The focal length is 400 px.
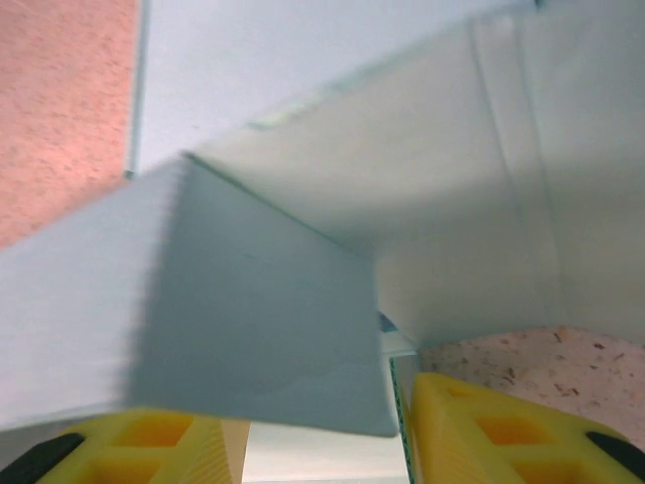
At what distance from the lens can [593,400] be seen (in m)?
0.108

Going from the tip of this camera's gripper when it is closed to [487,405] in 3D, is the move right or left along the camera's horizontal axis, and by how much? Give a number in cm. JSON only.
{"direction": "right", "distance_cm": 2.9}

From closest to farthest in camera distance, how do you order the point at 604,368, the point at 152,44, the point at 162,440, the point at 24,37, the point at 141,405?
1. the point at 141,405
2. the point at 162,440
3. the point at 604,368
4. the point at 152,44
5. the point at 24,37

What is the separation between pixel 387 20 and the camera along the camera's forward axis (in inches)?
4.25

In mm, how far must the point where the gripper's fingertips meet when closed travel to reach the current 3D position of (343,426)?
27

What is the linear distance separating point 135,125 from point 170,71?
0.026 m

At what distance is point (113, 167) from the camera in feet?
0.752

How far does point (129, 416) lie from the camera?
70 millimetres

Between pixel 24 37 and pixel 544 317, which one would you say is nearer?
pixel 544 317

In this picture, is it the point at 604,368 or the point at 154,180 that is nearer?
the point at 154,180

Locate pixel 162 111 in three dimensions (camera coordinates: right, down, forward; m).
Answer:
(-0.061, -0.051, 0.149)

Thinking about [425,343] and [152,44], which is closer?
[425,343]

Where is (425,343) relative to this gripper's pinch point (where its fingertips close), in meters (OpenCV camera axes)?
(0.032, -0.003, 0.035)

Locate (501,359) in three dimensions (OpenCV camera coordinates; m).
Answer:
(0.054, 0.035, 0.120)

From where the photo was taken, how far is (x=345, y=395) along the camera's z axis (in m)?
0.070

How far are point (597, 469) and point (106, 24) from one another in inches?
12.79

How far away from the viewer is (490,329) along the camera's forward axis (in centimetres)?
11.9

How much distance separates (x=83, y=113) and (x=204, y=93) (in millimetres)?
165

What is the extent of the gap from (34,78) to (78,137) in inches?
3.62

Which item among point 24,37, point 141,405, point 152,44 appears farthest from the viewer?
point 24,37

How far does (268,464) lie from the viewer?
151 mm

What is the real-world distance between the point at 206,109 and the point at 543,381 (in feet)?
0.456

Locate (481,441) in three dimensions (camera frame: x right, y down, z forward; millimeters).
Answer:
(24, 30, 61)

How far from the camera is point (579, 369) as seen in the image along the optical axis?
11.0cm

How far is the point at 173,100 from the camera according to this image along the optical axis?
147 mm

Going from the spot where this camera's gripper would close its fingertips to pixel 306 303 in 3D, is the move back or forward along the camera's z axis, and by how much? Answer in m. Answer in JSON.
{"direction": "back", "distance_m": 0.021}

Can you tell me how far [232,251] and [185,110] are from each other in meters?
0.100
